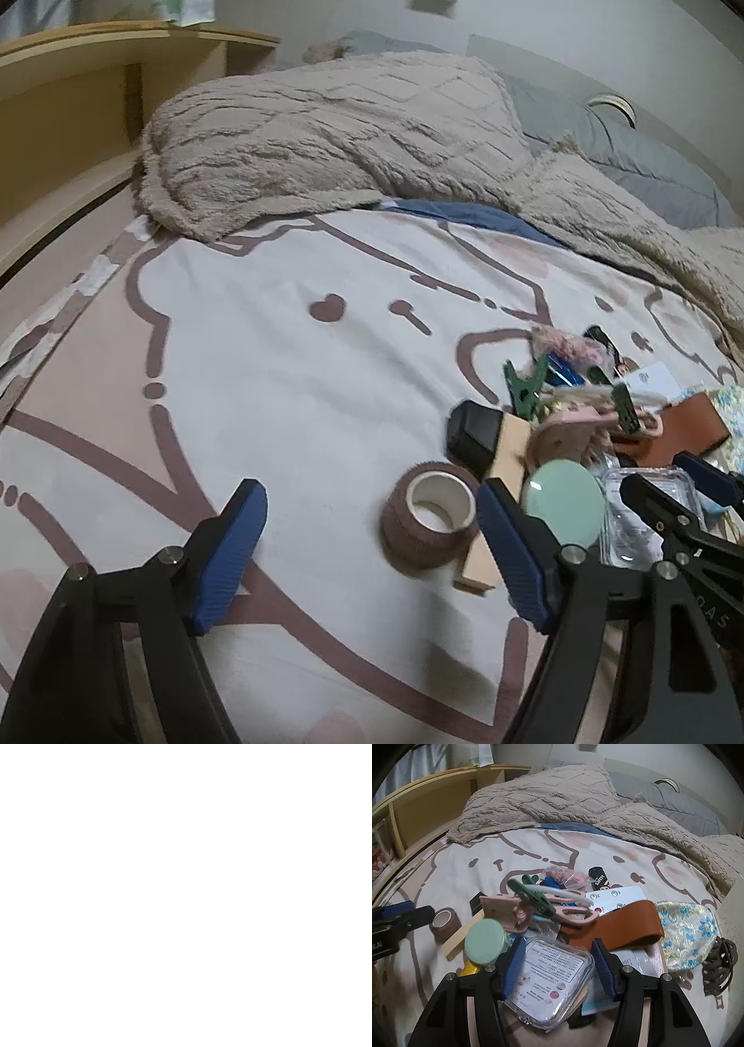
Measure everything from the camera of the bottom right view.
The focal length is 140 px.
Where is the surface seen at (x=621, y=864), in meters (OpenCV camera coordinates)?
(0.115, -0.075, 0.244)

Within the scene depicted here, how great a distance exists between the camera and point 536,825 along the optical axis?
0.395 meters

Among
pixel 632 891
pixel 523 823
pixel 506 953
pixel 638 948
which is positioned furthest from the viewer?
pixel 523 823

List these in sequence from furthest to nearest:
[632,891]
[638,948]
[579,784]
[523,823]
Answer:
[579,784] > [523,823] > [632,891] > [638,948]

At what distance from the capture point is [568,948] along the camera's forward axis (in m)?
0.116

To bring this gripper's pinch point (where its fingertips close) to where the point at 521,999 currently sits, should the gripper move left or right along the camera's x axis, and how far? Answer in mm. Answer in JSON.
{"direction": "left", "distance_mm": 29}

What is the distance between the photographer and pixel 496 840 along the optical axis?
1.031 ft

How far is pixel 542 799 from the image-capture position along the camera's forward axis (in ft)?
1.245

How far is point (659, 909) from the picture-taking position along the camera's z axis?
0.145 meters

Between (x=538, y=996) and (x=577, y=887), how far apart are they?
135mm

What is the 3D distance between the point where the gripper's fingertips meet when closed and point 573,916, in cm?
2.9

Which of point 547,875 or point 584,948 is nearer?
point 584,948

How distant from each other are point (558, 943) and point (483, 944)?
0.240ft

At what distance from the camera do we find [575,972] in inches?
3.87

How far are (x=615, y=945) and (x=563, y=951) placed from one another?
4.4 centimetres

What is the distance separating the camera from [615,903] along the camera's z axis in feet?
0.551

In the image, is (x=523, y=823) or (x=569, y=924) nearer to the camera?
(x=569, y=924)

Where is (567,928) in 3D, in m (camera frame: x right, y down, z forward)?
(0.009, 0.025, 0.149)

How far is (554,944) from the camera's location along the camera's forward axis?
0.390 feet

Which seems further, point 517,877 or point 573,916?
point 517,877

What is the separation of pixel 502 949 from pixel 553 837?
0.278 meters

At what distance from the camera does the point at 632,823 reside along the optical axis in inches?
12.43

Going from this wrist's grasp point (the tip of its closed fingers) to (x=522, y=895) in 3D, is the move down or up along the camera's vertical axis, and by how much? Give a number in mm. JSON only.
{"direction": "up", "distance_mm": 45}

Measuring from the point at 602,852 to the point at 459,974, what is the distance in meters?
0.308

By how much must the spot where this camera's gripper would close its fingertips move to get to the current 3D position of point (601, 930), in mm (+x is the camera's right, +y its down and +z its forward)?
(39, -12, 2)

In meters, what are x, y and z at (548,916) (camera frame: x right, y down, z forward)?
(-0.010, 0.011, 0.135)

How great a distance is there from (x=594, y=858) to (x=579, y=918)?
0.163m
